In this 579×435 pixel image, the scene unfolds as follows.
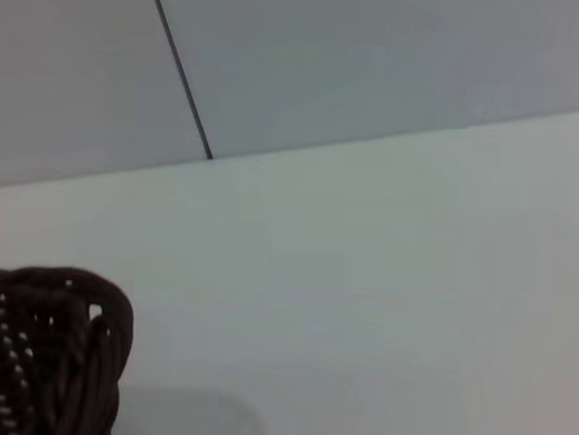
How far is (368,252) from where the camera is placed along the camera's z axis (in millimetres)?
470

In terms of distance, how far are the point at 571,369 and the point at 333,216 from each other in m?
0.175

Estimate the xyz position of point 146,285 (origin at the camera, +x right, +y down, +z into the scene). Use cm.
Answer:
(-8.8, 4.2, 48.9)

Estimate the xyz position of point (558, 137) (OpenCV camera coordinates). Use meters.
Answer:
(0.175, -0.052, 0.508)

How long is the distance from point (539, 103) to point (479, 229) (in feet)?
0.364

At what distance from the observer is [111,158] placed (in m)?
0.576

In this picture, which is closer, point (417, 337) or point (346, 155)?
point (417, 337)

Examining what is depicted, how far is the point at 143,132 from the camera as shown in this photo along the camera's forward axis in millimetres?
558

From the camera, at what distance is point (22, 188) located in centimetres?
59.4

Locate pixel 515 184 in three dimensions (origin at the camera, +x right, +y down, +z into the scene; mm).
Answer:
(141, -21, 487)

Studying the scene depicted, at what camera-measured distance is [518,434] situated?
1.194ft

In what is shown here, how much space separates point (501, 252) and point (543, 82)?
5.07 inches

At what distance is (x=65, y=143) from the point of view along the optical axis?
569 mm

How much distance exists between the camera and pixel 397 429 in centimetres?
37.9

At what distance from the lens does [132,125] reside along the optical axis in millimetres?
554

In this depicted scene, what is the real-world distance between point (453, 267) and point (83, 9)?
0.907 ft

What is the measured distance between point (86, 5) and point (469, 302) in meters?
0.293

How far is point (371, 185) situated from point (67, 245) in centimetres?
20.7

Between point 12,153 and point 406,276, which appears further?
point 12,153

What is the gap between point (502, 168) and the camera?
0.499 meters

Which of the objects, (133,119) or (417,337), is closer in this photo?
(417,337)
